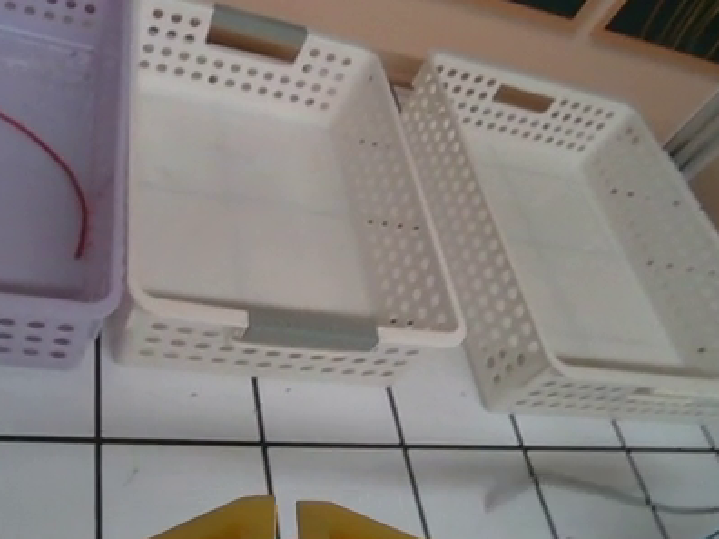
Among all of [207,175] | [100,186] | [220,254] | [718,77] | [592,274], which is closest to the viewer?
[100,186]

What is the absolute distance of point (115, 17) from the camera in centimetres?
52.3

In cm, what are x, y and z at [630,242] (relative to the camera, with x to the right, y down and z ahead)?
(26.5, -2.7, 74.3)

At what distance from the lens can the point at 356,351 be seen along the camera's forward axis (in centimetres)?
41.6

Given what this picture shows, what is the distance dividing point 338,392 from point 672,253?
38.9 cm

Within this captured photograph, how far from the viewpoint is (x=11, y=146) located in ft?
1.564

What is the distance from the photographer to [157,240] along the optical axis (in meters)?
0.486

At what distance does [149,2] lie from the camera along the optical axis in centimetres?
52.4

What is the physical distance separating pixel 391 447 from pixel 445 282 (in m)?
0.113

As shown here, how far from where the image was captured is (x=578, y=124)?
2.515 feet

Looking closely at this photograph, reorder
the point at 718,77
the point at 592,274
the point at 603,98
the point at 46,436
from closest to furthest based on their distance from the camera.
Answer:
the point at 46,436 → the point at 592,274 → the point at 603,98 → the point at 718,77

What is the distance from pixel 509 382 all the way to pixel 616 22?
0.460 metres

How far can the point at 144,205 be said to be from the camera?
499 millimetres

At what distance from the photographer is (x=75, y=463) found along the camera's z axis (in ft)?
1.216

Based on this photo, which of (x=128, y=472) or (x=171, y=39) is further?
(x=171, y=39)

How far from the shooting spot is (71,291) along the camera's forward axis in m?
0.429

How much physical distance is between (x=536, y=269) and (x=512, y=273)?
15.8 centimetres

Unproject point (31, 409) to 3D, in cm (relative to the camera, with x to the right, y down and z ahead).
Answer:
(-18.1, 7.7, 37.7)

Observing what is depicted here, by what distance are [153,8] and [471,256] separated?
12.06 inches

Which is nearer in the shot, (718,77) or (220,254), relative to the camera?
(220,254)

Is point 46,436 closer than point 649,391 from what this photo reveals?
Yes

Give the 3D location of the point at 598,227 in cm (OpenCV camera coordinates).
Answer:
(23.6, -4.2, 75.2)

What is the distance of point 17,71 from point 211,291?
23.5 cm
